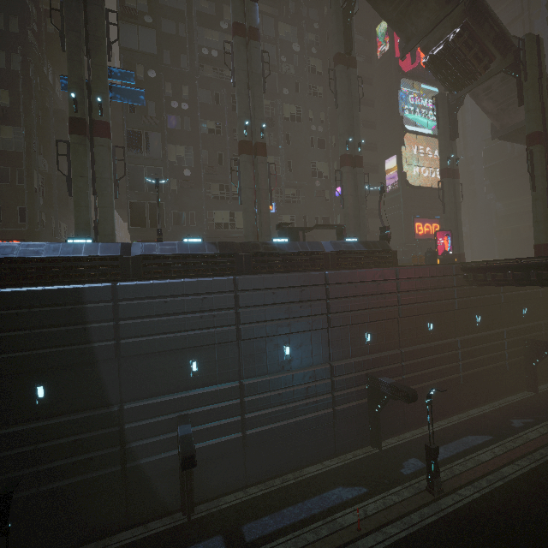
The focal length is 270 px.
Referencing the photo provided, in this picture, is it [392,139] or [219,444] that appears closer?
[219,444]

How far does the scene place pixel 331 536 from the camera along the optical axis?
40.3ft

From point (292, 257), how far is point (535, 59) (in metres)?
26.2

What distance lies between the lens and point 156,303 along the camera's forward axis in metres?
14.0

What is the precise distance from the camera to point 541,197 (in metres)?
21.8

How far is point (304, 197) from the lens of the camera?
3034 centimetres

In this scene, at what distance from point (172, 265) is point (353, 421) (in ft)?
50.5

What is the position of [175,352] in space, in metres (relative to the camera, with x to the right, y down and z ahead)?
(-5.17, 4.13, 14.45)

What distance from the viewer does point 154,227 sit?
76.1 ft

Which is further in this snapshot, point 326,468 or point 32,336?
point 326,468

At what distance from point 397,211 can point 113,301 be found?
33.3 metres

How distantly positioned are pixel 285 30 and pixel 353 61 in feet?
36.3

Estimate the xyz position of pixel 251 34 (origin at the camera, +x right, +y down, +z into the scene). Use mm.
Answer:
(-1747, -18424, 21094)

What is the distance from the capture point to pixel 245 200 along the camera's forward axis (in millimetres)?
20531

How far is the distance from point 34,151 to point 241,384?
2460 centimetres

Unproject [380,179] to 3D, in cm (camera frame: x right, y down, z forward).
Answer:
(1437, -1275, 3694)

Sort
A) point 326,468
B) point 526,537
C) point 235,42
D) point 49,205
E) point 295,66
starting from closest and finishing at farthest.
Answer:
point 526,537 < point 326,468 < point 235,42 < point 49,205 < point 295,66

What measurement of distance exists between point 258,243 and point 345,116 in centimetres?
1562

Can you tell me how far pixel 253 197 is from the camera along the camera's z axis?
816 inches

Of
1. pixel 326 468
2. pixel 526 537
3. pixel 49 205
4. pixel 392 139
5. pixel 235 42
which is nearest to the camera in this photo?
pixel 526 537

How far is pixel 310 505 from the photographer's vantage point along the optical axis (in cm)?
1402

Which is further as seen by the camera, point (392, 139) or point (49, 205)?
point (392, 139)

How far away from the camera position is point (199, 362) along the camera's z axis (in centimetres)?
1486
